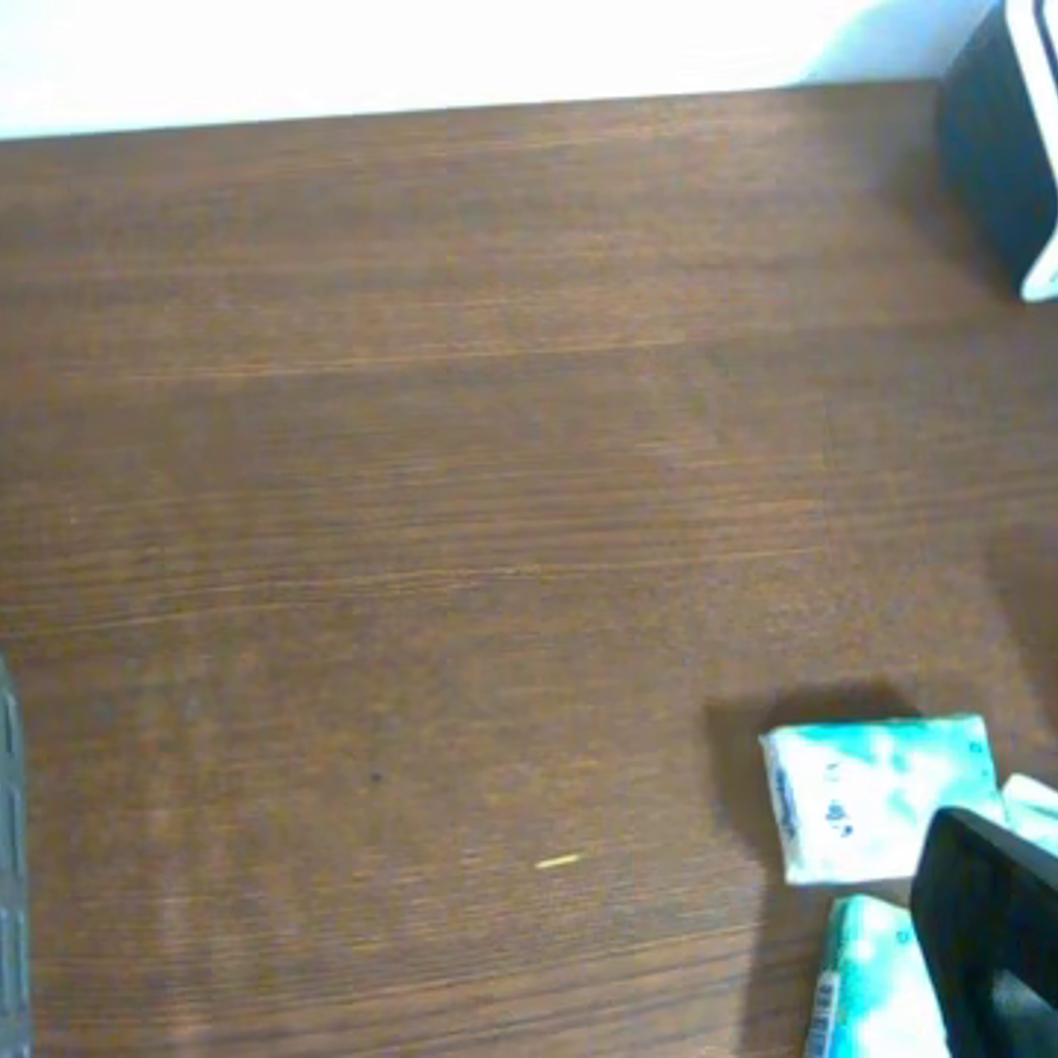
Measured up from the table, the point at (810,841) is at 1.8 cm.
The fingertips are 26.8 cm off the table.
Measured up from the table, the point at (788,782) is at 1.6 cm.
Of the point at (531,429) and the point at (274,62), the point at (531,429) is lower.
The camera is 36.9 cm above the table.
